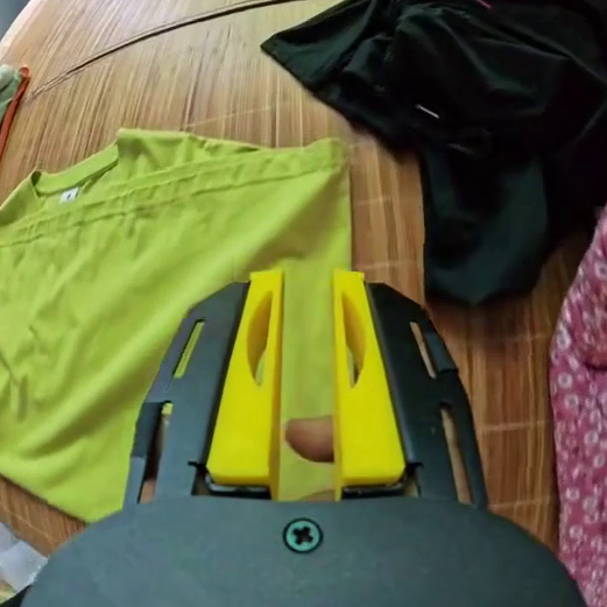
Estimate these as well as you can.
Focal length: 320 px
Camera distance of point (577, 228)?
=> About 7.6 inches
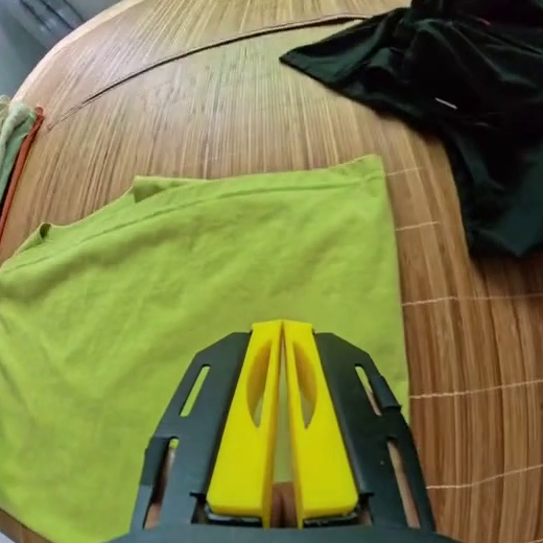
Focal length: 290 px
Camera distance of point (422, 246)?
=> About 7.5 inches
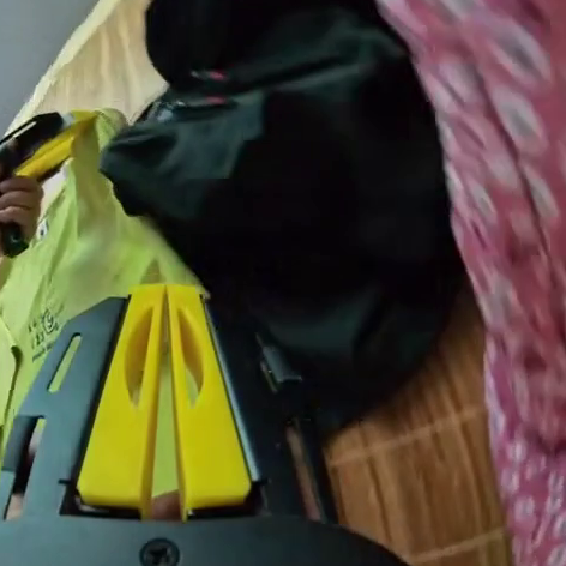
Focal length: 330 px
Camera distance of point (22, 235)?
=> About 9.0 inches
